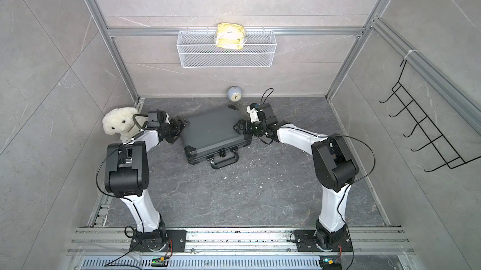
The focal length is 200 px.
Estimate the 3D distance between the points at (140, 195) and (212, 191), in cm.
40.6
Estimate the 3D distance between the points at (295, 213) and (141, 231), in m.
0.58
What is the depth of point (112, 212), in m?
0.83
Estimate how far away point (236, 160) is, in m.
0.96
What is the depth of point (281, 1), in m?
0.85
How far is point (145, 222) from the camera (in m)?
0.60
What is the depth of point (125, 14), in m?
0.90
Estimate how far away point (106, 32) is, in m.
0.92
